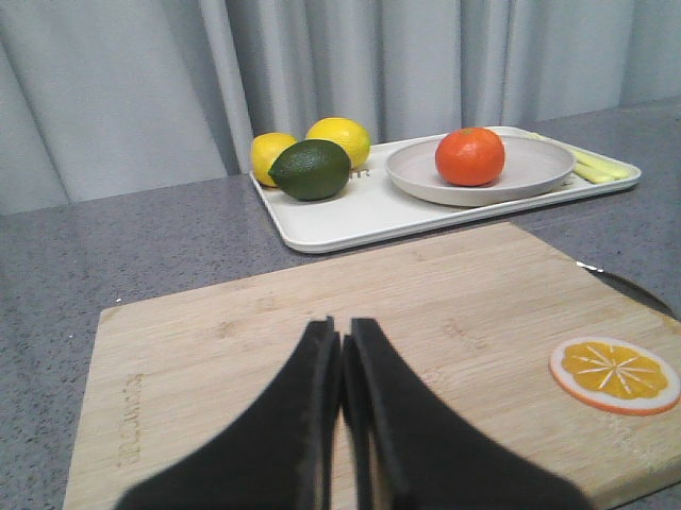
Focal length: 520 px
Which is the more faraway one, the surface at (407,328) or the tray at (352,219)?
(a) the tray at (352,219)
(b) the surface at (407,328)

a

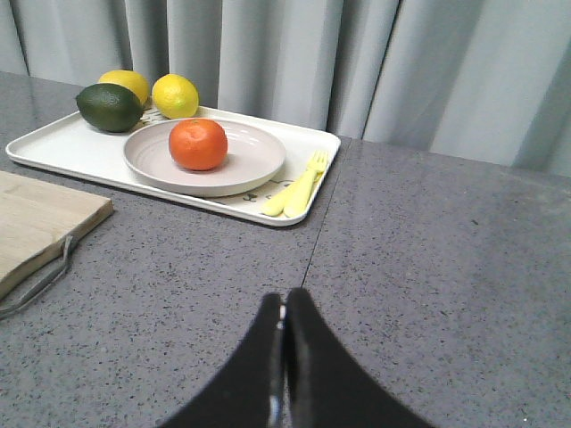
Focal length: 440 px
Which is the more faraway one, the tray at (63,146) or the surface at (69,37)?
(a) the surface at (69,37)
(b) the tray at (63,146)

a

